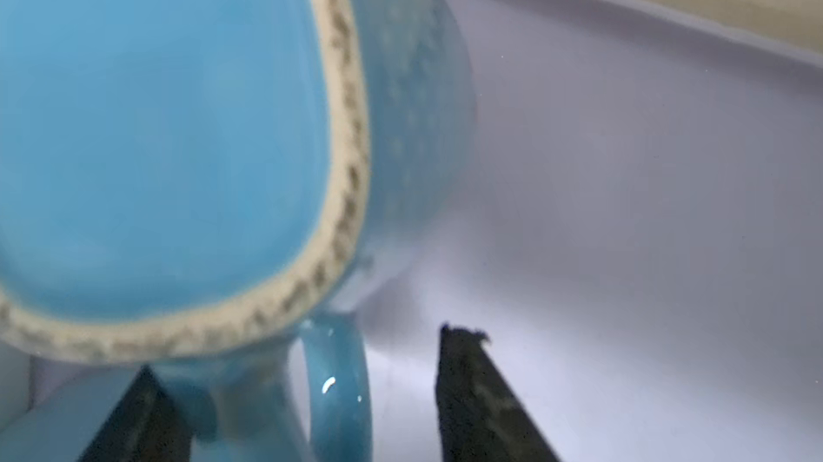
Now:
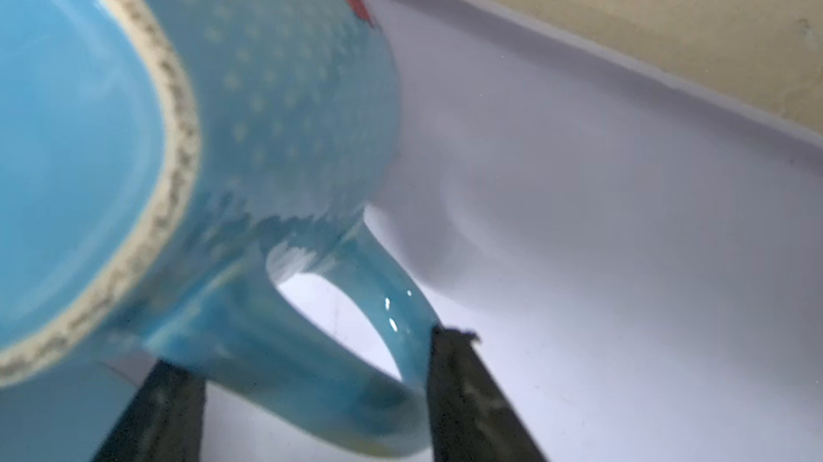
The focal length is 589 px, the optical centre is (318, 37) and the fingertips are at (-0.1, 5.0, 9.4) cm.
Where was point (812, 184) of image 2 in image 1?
out of view
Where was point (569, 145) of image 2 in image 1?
[631, 117]
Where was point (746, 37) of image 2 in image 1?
out of view
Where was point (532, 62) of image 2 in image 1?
[584, 32]
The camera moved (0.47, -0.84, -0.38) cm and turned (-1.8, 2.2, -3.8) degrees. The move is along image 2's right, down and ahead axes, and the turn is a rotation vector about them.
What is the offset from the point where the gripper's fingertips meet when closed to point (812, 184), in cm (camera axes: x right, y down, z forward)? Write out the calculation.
In image 1: out of view, so can't triangulate
Depth by eye ≈ 14.3 cm
Right of the camera ≈ 12.0 cm
Down from the camera ≈ 3.4 cm
Offset = (right, down, depth) − fingertips = (12.0, 3.4, 14.3) − (-0.1, 5.0, 9.4) = (12.1, -1.6, 4.9) cm
Would closing now pinch that exact spot? no
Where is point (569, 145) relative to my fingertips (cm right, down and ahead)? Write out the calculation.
In image 1: (631, 117)
Lens distortion: small
Without the rotation = (631, 117) rotated by (1.8, -2.2, 3.8) degrees = (596, 116)
Parallax in y = 116 − 145 = -29 px
Pixels from centre = 116 − 37 = 79 px
Depth = (focal length × move down − pixels from centre × move ahead) ÷ parallax = (589 × (-0.84) − 79 × (-0.38)) ÷ (-29) = (-494.76 − (-30.02)) ÷ (-29) = -464.74 ÷ (-29) = 16.0 cm
Right of the camera = (x − centre x) × depth ÷ focal length = (569 − 318) × 16.0 ÷ 589 = 6.8 cm
Down from the camera = (y − centre y) × depth ÷ focal length = (145 − 37) × 16.0 ÷ 589 = 2.9 cm
Offset = (right, down, depth) − fingertips = (6.8, 2.9, 16.0) − (-0.1, 5.0, 9.4) = (6.9, -2.1, 6.6) cm
Would closing now pinch that exact spot? no
